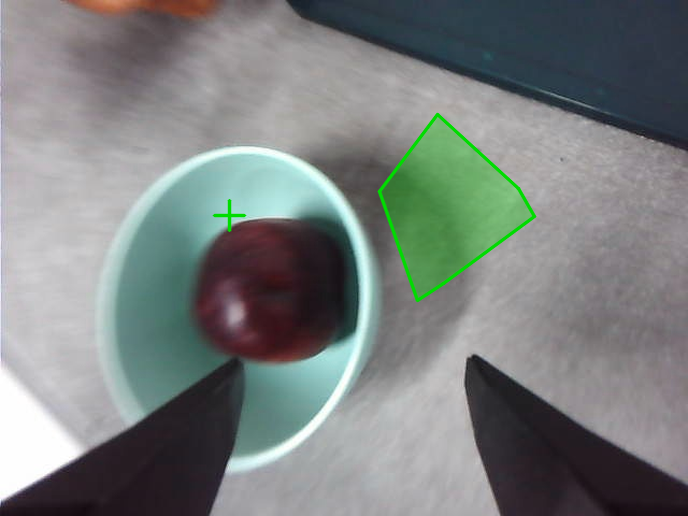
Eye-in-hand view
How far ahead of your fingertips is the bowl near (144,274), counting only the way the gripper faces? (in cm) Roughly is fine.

8

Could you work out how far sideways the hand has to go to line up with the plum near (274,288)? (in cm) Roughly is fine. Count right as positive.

-3

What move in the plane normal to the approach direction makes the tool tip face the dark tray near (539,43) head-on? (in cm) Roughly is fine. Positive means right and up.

+8, +8

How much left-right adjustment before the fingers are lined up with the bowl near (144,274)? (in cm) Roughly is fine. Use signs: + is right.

-9

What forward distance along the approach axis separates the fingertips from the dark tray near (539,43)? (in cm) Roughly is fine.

12

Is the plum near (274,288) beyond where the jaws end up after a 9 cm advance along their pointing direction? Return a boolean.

False

